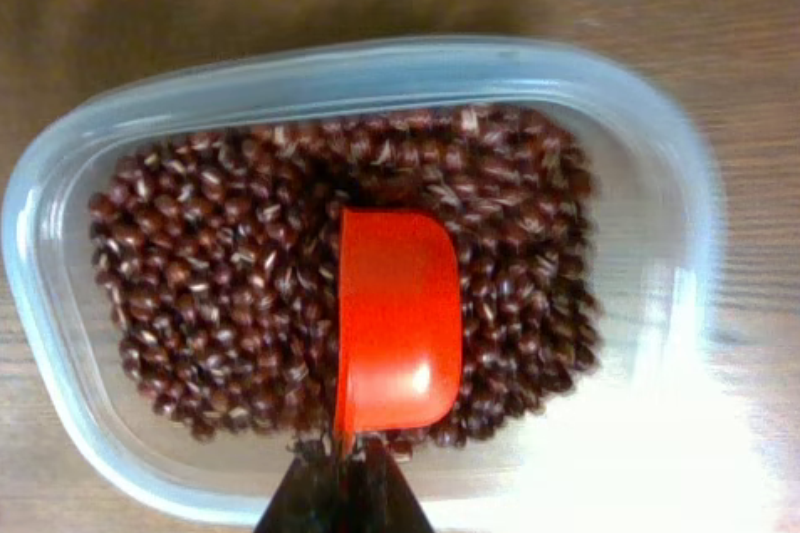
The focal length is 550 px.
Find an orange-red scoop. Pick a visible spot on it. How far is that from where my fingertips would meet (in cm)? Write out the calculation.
Where the fingertips would meet: at (353, 471), depth ≈ 9.5 cm
Orange-red scoop: at (401, 334), depth ≈ 12.3 cm
Ahead = object depth - fingertip depth = 12.3 - 9.5 = 2.8 cm
Right of the fingertips ≈ 1.1 cm
Down from the fingertips ≈ -2.1 cm
Total distance = √(ahead² + right² + down²) = √(2.8² + 1.1² + (-2.1)²) = 3.7 cm
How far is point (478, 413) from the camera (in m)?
0.157
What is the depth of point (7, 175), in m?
0.202
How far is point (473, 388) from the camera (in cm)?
15.6
